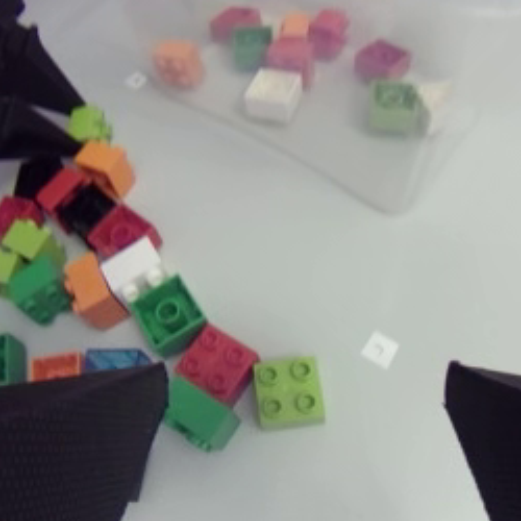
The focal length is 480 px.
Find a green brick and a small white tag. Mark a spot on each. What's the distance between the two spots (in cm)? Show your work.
Green brick: pixel (286, 384), depth ≈ 22.1 cm
Small white tag: pixel (380, 351), depth ≈ 24.9 cm
Gap in the image plane ≈ 5.0 cm
Depth gap = 24.9 - 22.1 = 2.8 cm
Total distance = sqrt(gap in the image plane^2 + depth gap^2) = sqrt(5.0^2 + 2.8^2) = 5.7 cm
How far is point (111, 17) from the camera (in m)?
0.423
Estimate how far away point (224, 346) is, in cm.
23.1
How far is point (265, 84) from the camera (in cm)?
26.0
